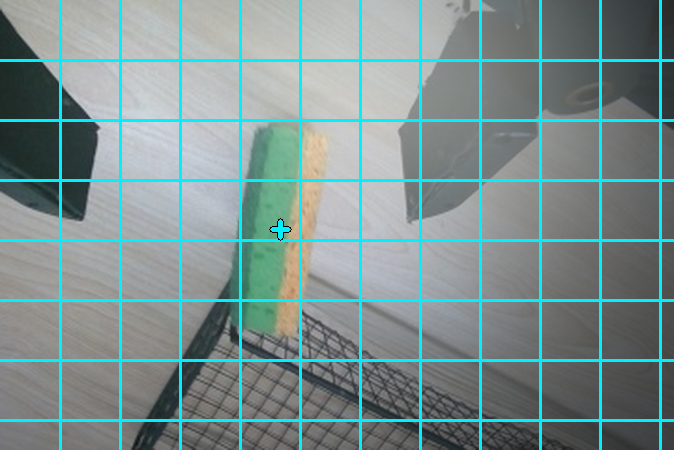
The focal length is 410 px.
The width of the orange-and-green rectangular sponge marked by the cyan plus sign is 27 millimetres.
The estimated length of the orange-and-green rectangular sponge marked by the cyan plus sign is 77 millimetres.
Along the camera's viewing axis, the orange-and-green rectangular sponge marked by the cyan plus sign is 138 millimetres out.
